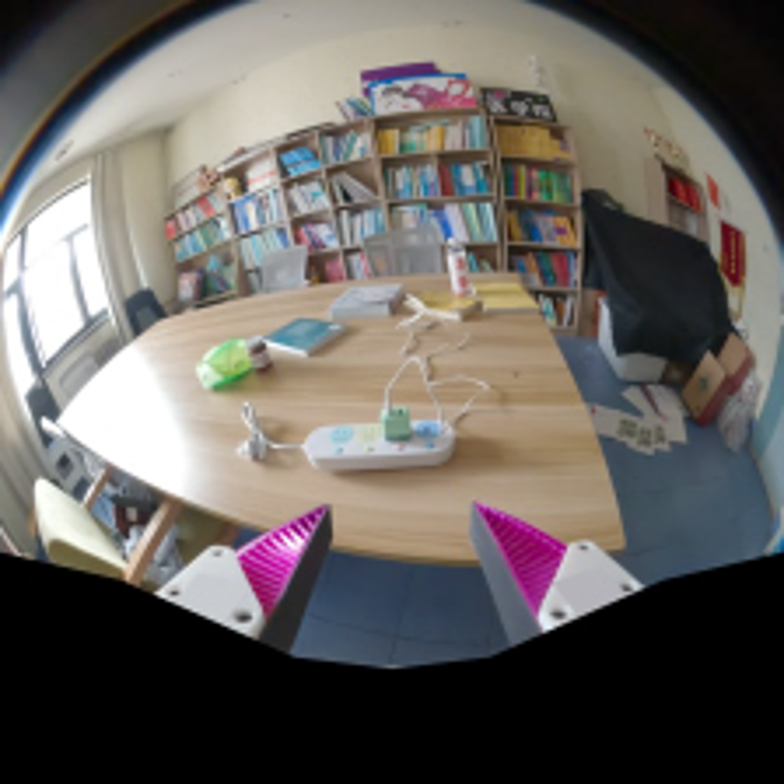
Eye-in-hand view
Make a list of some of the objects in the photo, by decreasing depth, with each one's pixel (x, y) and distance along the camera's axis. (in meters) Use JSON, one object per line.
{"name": "gray chair", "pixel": [281, 271], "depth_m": 2.330}
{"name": "wooden bookshelf", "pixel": [201, 222], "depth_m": 2.256}
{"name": "wooden bookshelf", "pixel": [253, 187], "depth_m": 2.010}
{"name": "gray chair", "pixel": [411, 250], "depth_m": 1.757}
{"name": "white bottle", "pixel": [456, 257], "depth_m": 0.882}
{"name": "teal book", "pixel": [306, 337], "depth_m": 0.877}
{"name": "green plastic bag", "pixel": [222, 365], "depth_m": 0.738}
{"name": "white cable", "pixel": [257, 446], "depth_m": 0.511}
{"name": "white power strip", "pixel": [341, 446], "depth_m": 0.465}
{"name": "green charger", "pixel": [397, 425], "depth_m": 0.445}

